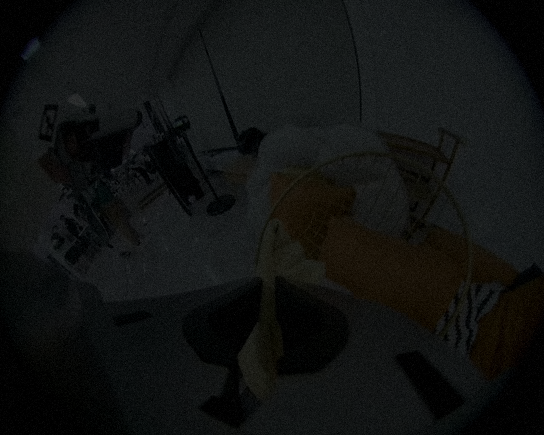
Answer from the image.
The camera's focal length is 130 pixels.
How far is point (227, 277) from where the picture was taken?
around 93.1 centimeters

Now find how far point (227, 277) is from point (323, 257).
around 85.9 centimeters

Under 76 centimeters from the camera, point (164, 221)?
no

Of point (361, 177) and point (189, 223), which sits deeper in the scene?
point (189, 223)

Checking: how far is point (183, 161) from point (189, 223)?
around 80.3 centimeters

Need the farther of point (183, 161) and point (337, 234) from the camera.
point (183, 161)

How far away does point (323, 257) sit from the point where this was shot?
around 35.7 centimeters

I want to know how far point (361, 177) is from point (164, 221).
around 244.5 centimeters

